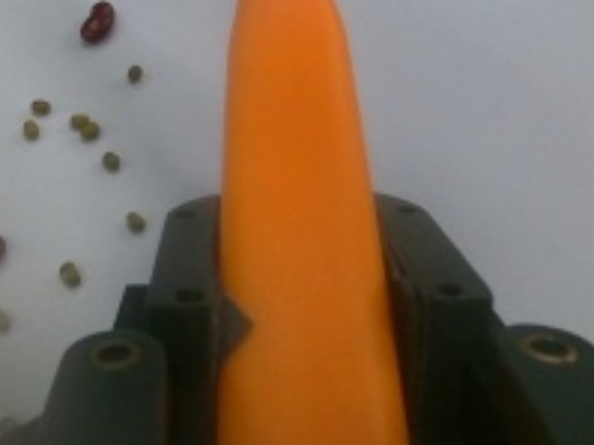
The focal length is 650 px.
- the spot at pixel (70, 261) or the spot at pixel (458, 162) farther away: The spot at pixel (458, 162).
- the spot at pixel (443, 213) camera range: 18 centimeters.
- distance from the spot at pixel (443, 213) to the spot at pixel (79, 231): 10 centimeters.
